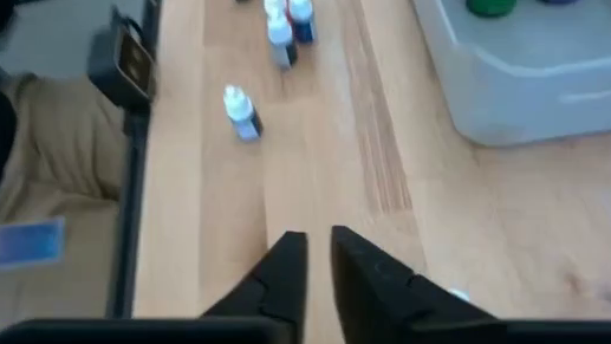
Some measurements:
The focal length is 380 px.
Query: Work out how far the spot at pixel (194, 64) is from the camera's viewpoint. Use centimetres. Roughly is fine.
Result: 32 cm
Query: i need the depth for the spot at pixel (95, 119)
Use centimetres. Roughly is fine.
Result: 55 cm
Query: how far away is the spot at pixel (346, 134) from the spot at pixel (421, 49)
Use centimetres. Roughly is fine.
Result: 9 cm
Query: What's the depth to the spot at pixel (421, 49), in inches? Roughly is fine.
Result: 12 in
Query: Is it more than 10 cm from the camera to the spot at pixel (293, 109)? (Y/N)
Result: Y
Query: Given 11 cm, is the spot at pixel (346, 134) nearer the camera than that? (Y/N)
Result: N
